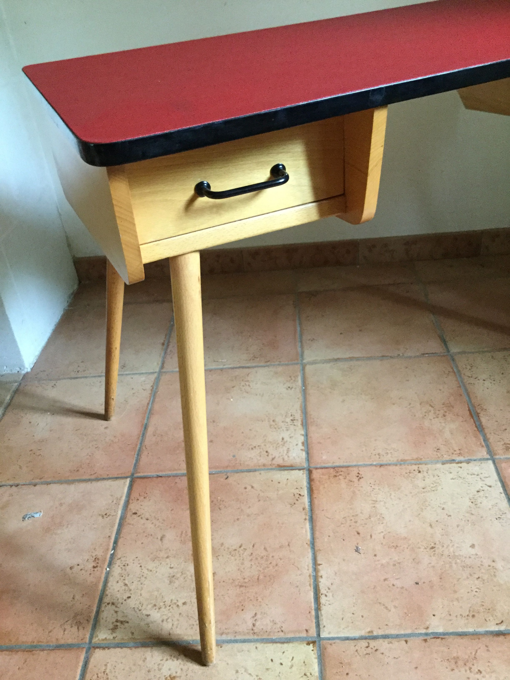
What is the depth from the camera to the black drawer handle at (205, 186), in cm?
64.1
